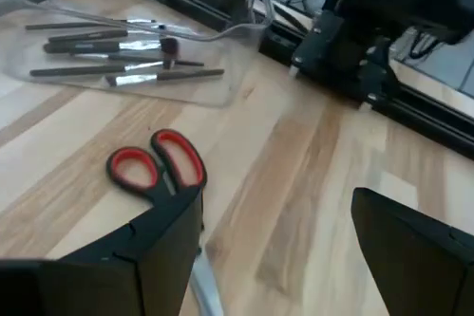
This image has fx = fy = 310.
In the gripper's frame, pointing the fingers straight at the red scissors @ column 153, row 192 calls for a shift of 8.8 cm to the left and 6.4 cm down.
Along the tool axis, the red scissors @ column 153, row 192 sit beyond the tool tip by 12.2 cm.
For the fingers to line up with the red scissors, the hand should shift 8.8 cm to the left.
